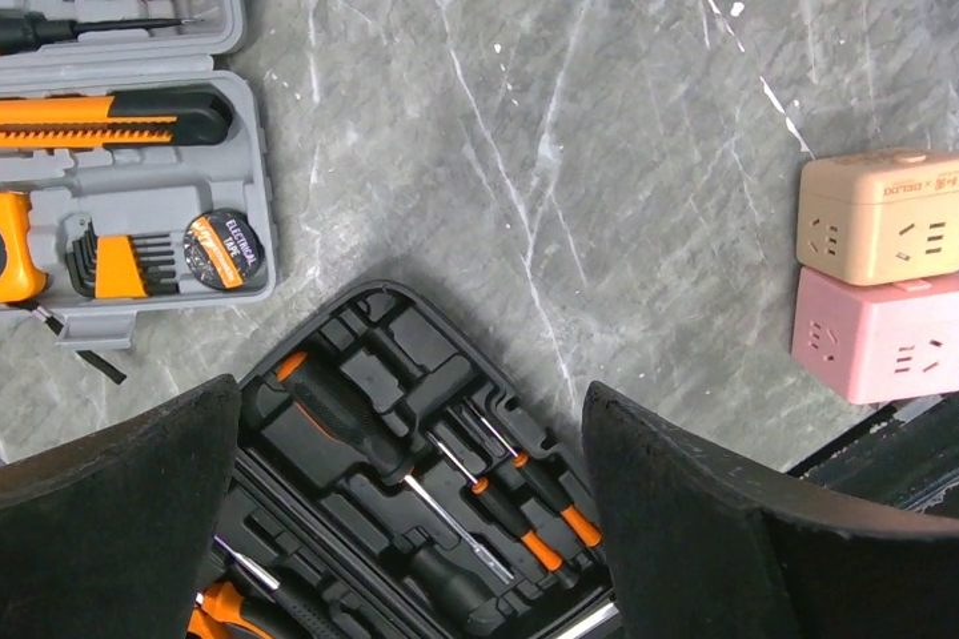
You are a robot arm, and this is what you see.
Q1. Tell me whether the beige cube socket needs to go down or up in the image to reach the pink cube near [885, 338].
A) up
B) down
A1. B)

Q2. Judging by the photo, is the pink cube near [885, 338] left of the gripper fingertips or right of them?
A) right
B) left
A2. A)

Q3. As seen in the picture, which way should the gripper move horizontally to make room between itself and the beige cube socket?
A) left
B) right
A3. A)

